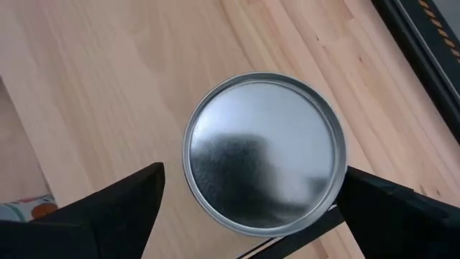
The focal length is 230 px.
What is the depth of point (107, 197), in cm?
7.0
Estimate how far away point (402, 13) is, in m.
0.354
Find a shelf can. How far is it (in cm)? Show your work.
Pixel: (265, 150)
Opposite edges: (182, 155), (346, 155)
Size in pixels = 346 - 182 = 164 px
True size ≈ 6.4 cm
Distance from the camera = focal length * true size / size in pixels = 230 * 6.4 / 164 = 9.0 cm
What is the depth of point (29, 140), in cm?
19.0
